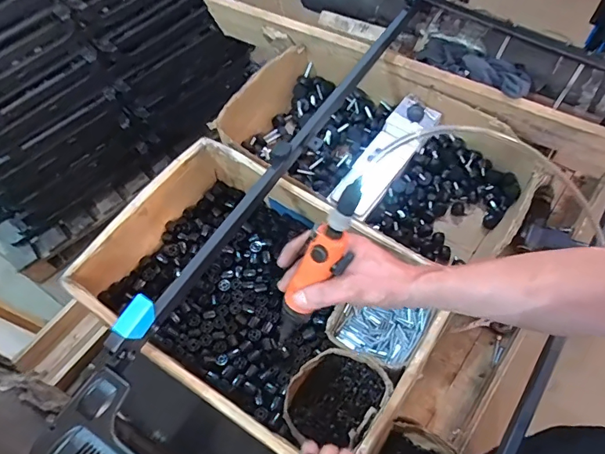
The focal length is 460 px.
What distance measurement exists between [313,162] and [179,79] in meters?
0.971

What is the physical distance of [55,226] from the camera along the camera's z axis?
161.0cm

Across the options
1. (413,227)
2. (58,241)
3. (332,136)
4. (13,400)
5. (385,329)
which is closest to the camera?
(13,400)

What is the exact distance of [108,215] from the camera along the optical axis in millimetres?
1651

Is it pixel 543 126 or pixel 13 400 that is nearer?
pixel 13 400

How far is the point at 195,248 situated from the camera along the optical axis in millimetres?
847

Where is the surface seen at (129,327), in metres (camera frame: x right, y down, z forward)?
(-0.221, 0.130, 0.593)

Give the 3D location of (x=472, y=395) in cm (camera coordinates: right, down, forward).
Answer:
(30.3, 29.9, 78.8)

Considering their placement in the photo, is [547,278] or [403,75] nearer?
[547,278]

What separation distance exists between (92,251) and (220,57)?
1145mm

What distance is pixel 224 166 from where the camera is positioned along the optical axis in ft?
2.879

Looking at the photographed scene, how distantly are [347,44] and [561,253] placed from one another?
634 millimetres

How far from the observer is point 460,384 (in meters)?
0.802

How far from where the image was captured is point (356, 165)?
36.17 inches

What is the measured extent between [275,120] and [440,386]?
26.00 inches

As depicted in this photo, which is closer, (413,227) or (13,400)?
(13,400)

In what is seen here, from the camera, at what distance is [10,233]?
1.592 meters

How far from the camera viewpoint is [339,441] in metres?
0.693

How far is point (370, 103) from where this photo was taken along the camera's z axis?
101.8 cm

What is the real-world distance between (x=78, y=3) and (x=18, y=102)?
307mm

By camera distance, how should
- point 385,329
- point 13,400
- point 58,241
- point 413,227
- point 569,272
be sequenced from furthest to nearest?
point 58,241 > point 413,227 > point 385,329 > point 13,400 > point 569,272

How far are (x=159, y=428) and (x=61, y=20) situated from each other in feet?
3.408

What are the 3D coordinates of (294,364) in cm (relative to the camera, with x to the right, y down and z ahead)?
(-1.1, 23.6, 77.3)
